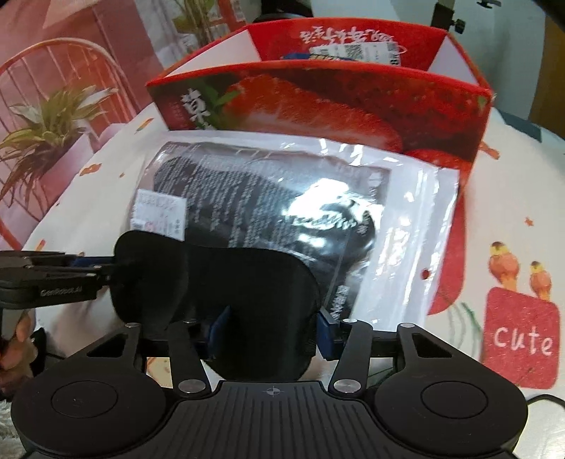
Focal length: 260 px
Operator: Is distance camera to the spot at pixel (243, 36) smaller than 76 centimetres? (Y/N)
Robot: Y
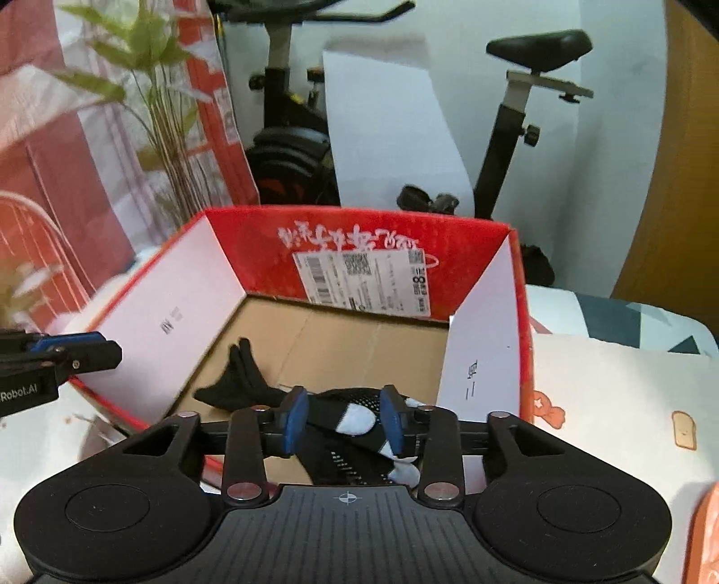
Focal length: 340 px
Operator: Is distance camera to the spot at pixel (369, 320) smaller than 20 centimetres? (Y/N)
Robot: N
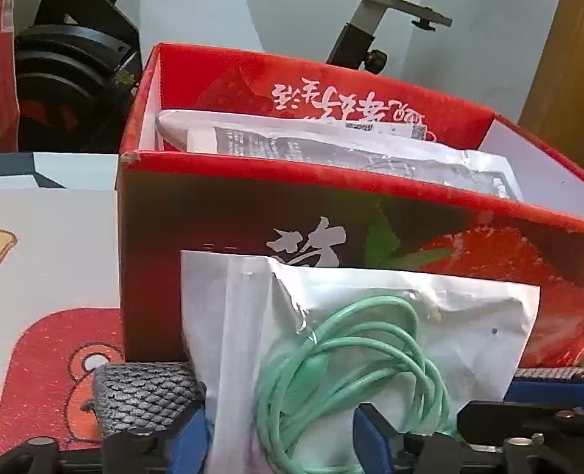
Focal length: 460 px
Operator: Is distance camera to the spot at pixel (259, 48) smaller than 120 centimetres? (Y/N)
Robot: Y
